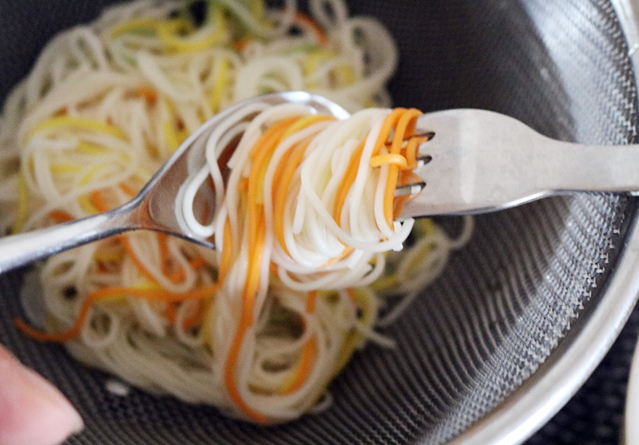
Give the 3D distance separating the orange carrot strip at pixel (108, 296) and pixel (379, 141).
About 11.3 centimetres.

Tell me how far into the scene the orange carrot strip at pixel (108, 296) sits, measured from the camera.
About 29.5 centimetres.

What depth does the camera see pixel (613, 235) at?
About 24.8 centimetres.

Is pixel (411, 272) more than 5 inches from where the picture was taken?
Yes.

